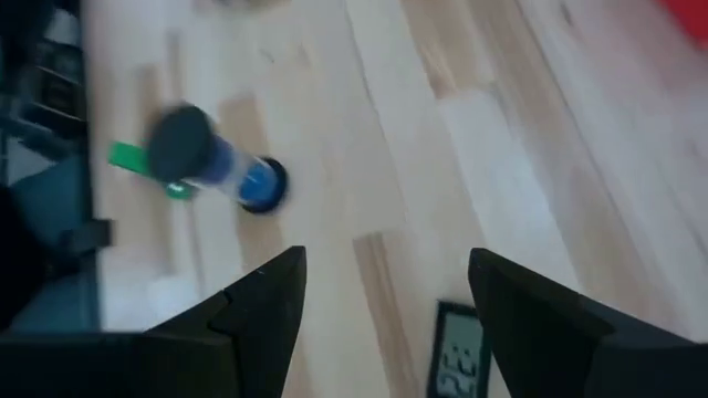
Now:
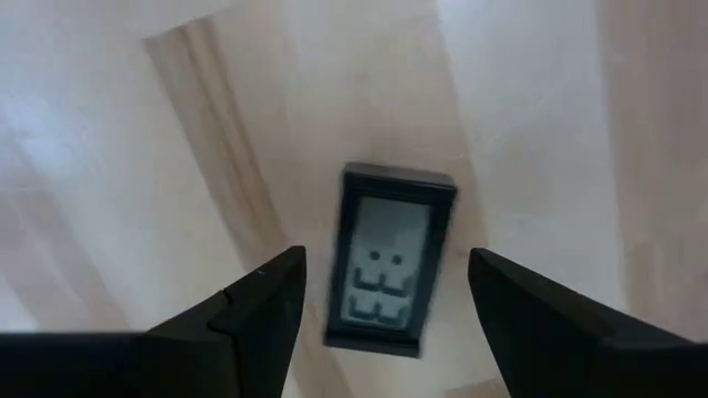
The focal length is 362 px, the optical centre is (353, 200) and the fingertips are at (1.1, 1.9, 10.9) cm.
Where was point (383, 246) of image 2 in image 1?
[459, 343]
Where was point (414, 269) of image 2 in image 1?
[477, 358]
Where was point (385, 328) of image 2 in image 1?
out of view
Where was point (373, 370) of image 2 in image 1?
out of view
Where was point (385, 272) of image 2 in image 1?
[461, 359]
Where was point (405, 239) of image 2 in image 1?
[471, 339]
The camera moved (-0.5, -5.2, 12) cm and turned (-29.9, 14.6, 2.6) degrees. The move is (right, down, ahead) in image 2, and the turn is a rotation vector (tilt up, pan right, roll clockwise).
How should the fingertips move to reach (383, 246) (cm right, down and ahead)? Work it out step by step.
In image 1: (459, 343)
Lens distortion: small
With the camera's turn undone = (459, 343) rotated by (29.9, -14.6, -2.6) degrees = (360, 142)
Disparity in y = 142 - 246 = -104 px
Pixels from centre = 142 - 200 = -58 px
Depth = (focal length * move down - pixels from centre * move ahead) / disparity = (362 * (-5.2) - (-58) * 12) / (-104) = (-1882.4 - (-696)) / (-104) = -1186.4 / (-104) = 11.4 cm
Right of the camera = (x - centre x) * depth / focal length = (383 - 353) * 11.4 / 362 = 0.9 cm
Down from the camera = (y - centre y) * depth / focal length = (246 - 200) * 11.4 / 362 = 1.4 cm
From the fingertips = (right, down, depth) - fingertips = (0.9, 1.4, 11.4) - (1.1, 1.9, 10.9) = (-0.2, -0.5, 0.5) cm
Would closing now pinch that exact spot? maybe
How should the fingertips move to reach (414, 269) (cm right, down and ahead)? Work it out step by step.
In image 1: (477, 358)
Lens distortion: small
With the camera's turn undone = (477, 358) rotated by (29.9, -14.6, -2.6) degrees = (375, 153)
Disparity in y = 153 - 269 = -116 px
Pixels from centre = 153 - 200 = -47 px
Depth = (focal length * move down - pixels from centre * move ahead) / disparity = (362 * (-5.2) - (-47) * 12) / (-116) = (-1882.4 - (-564)) / (-116) = -1318.4 / (-116) = 11.4 cm
Right of the camera = (x - centre x) * depth / focal length = (414 - 353) * 11.4 / 362 = 1.9 cm
Down from the camera = (y - centre y) * depth / focal length = (269 - 200) * 11.4 / 362 = 2.2 cm
From the fingertips = (right, down, depth) - fingertips = (1.9, 2.2, 11.4) - (1.1, 1.9, 10.9) = (0.8, 0.3, 0.5) cm
Would closing now pinch that exact spot? yes
